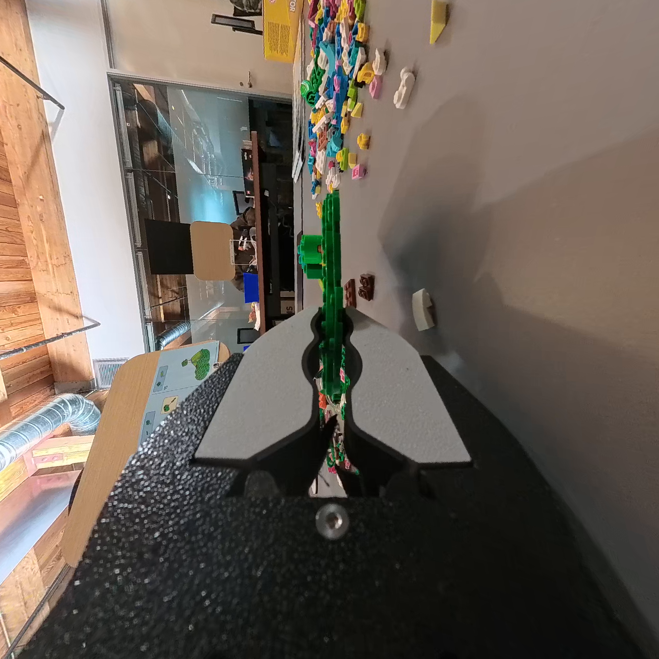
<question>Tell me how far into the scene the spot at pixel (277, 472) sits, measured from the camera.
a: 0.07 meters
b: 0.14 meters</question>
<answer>a</answer>
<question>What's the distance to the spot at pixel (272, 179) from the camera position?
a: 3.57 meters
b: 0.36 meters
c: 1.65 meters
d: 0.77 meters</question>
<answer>c</answer>
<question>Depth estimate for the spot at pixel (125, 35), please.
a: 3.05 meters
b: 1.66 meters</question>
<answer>a</answer>
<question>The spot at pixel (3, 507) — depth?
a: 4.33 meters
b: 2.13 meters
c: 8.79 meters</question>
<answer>b</answer>
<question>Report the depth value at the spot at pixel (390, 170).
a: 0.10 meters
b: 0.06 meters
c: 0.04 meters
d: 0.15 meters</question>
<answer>d</answer>
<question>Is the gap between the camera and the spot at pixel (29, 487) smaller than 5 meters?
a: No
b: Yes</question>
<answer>b</answer>
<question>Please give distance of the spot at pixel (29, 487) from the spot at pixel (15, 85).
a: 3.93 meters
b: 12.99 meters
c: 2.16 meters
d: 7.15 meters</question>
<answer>a</answer>
